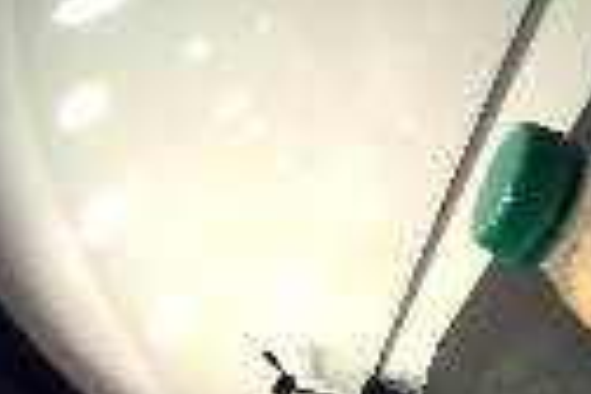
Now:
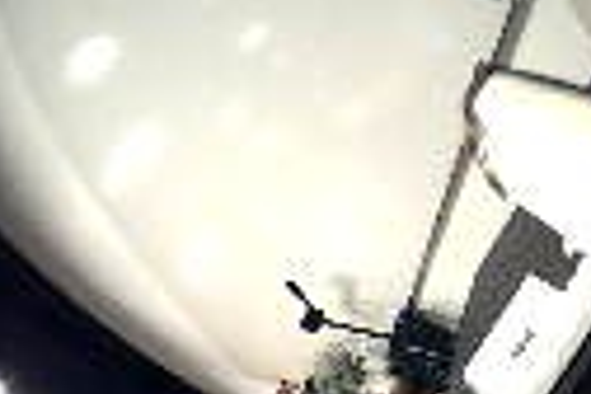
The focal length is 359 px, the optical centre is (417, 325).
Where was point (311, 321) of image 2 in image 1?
[283, 386]
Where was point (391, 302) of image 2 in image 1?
[358, 370]
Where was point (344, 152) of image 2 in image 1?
[325, 239]
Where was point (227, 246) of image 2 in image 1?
[205, 312]
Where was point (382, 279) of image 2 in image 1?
[349, 349]
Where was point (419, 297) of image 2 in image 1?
[385, 367]
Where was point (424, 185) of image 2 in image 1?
[392, 270]
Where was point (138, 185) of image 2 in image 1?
[125, 247]
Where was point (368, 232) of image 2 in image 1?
[340, 307]
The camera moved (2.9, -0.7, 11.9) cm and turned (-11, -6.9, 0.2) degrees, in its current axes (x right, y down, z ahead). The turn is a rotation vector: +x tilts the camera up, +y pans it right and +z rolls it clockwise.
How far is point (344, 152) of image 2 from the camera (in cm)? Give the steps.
In image 1: (325, 239)
Lens distortion: too large to triangulate
Depth by eye ≈ 74.1 cm
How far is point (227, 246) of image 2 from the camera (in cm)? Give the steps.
In image 1: (205, 312)
Lens distortion: too large to triangulate
Depth by eye ≈ 120.4 cm
